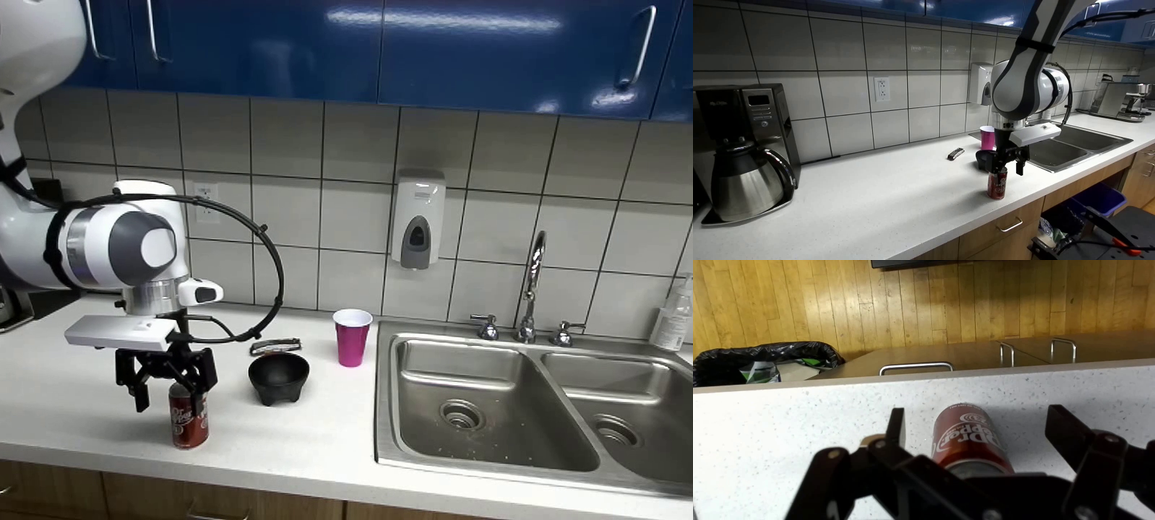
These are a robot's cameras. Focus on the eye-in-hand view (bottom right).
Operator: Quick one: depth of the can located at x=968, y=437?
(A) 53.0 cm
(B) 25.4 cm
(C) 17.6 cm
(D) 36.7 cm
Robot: (C) 17.6 cm
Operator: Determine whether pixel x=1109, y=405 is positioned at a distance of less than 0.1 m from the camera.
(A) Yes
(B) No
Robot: (B) No
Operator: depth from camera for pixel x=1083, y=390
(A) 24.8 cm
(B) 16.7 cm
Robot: (A) 24.8 cm
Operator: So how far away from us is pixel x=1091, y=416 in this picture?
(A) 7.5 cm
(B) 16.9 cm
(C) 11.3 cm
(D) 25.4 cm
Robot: (D) 25.4 cm
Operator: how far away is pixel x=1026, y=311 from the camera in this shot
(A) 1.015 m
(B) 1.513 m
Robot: (A) 1.015 m
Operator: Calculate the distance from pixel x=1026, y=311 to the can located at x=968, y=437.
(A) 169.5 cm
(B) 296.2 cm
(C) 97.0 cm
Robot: (C) 97.0 cm
